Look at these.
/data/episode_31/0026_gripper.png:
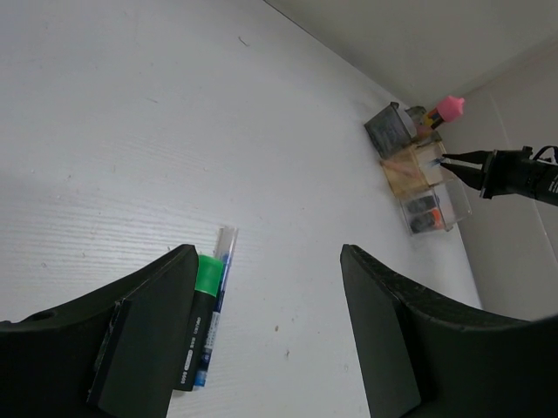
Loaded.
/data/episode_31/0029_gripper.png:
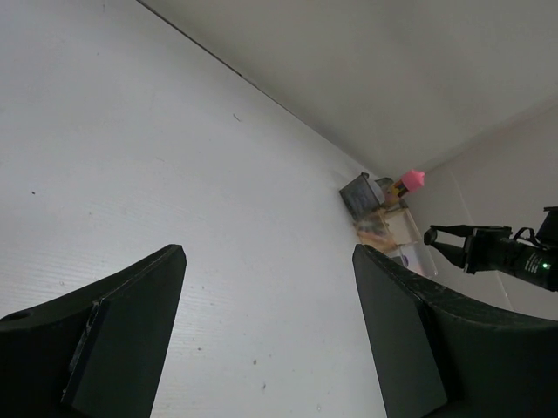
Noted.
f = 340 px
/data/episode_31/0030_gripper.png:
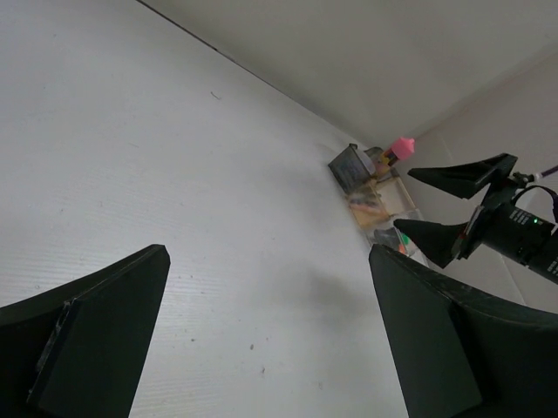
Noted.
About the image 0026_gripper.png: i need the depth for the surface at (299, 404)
32 centimeters
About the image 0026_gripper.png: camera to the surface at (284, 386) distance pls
31 centimeters
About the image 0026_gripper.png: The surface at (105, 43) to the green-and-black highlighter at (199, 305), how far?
25 centimeters
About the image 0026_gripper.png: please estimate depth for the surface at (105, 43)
31 centimeters
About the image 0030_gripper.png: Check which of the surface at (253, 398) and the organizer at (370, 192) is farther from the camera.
the organizer at (370, 192)
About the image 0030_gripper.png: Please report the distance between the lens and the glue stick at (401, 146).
68 centimeters
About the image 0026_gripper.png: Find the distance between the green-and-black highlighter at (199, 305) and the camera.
27 centimeters
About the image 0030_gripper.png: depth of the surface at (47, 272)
25 centimeters
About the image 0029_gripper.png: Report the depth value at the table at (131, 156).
36 centimeters
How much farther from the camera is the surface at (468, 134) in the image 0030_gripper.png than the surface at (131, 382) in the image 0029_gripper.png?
76 centimeters
